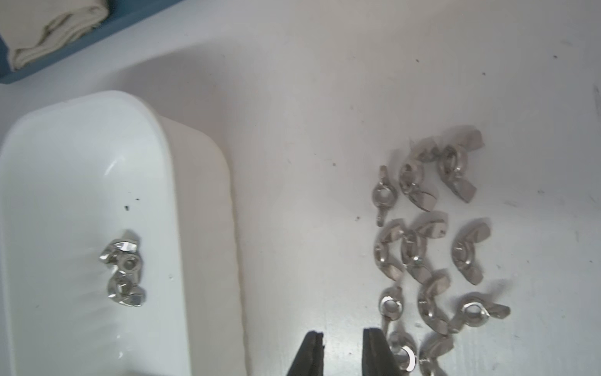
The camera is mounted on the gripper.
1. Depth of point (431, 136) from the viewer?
15.6 cm.
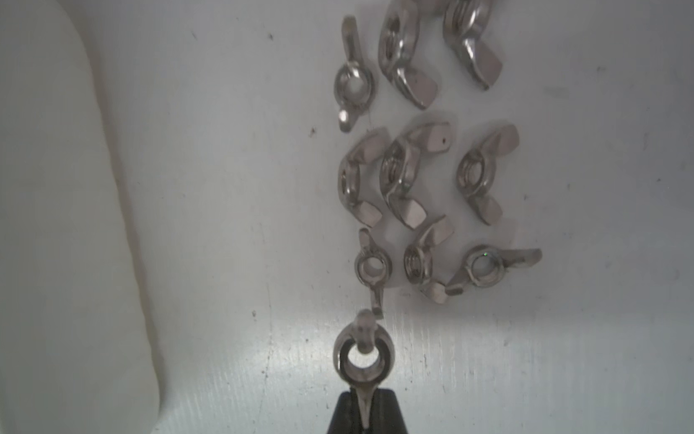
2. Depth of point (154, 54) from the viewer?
12.3 cm.
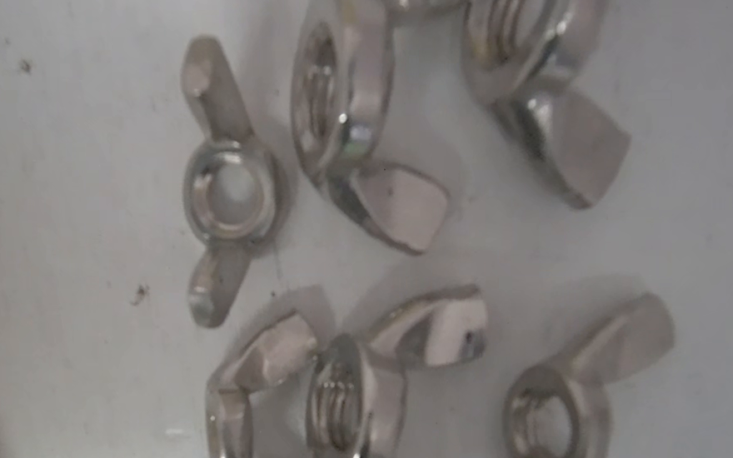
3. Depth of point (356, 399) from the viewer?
8.0 cm.
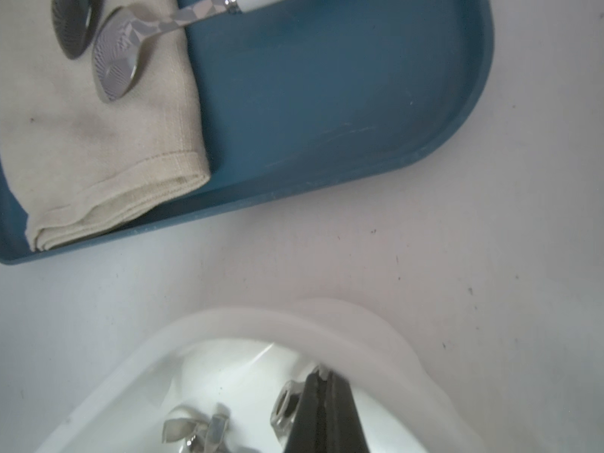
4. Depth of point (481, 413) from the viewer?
9.2 cm.
